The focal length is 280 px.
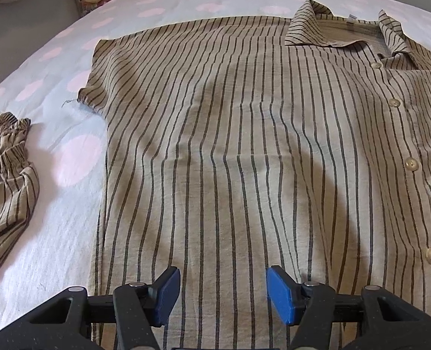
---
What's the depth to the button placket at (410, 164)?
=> 21.8 centimetres
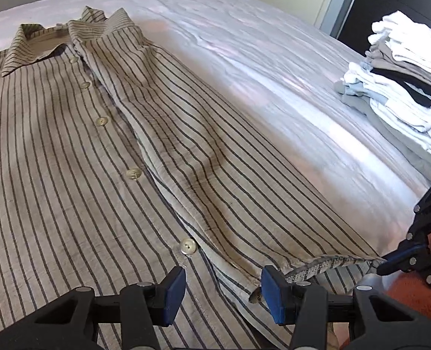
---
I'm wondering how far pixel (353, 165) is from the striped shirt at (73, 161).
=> 34.6 centimetres
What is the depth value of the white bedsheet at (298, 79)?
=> 50.6 centimetres
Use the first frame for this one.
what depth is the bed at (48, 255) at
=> 19.4 centimetres
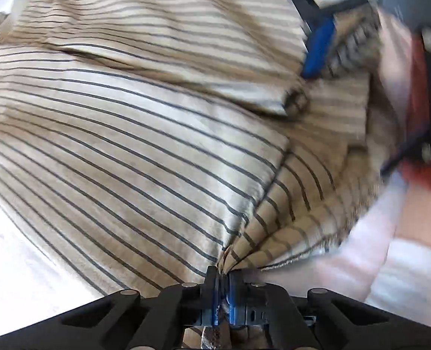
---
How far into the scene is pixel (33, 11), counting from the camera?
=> 37.4 centimetres
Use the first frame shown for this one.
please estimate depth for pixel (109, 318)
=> 8.5 centimetres
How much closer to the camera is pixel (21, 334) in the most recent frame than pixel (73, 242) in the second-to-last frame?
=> 15.4 centimetres
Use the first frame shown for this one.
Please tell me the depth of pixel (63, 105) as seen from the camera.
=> 34.3 centimetres
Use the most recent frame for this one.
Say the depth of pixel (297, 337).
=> 6.1 centimetres
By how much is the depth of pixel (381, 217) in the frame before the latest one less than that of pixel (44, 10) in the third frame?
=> 6.5 centimetres
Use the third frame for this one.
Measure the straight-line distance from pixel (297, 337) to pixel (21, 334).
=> 7.6 centimetres
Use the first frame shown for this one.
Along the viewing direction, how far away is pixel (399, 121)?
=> 25.2 centimetres
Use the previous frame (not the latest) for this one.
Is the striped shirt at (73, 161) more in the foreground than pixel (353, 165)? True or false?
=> true
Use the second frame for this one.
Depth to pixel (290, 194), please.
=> 27.9 centimetres
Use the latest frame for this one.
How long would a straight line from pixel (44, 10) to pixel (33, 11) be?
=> 4.6 centimetres
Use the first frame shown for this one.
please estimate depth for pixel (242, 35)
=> 40.6 centimetres
